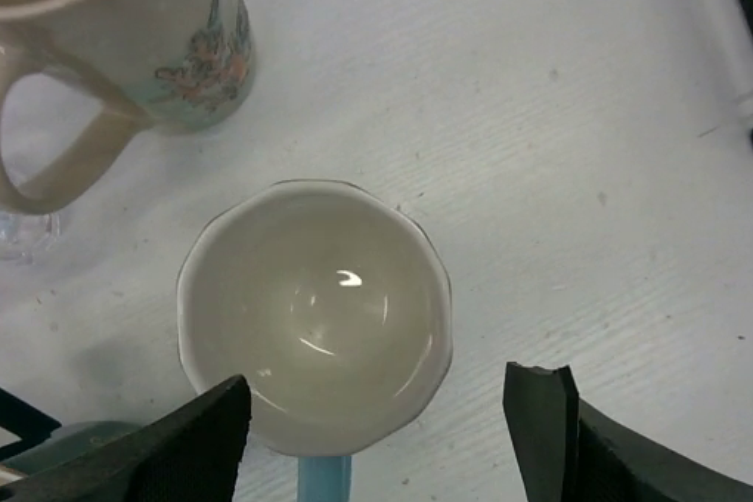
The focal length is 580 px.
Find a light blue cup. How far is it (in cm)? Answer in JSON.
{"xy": [315, 322], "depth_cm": 19.5}
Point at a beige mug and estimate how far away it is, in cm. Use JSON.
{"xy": [127, 34], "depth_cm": 16.3}
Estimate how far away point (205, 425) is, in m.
0.12
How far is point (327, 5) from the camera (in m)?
0.28
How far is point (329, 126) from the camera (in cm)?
27.8
